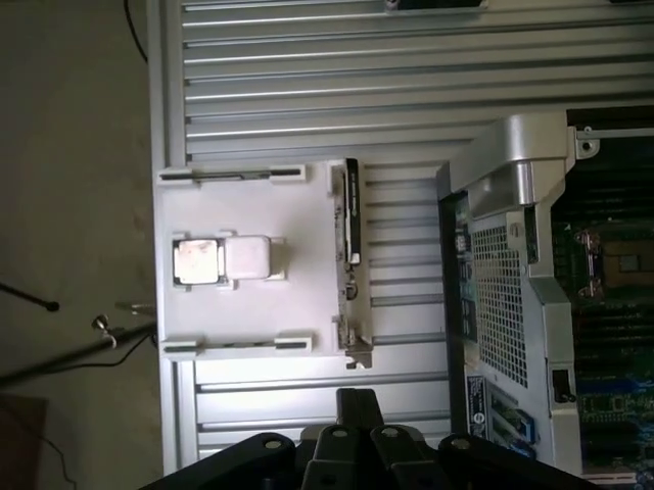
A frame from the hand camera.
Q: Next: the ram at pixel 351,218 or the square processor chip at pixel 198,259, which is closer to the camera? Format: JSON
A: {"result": "ram"}
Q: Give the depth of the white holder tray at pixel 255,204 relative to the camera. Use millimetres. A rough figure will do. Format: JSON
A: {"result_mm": 408}
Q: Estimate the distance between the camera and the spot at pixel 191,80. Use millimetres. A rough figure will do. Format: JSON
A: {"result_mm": 425}
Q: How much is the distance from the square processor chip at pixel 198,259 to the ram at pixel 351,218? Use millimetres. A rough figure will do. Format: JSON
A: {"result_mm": 161}
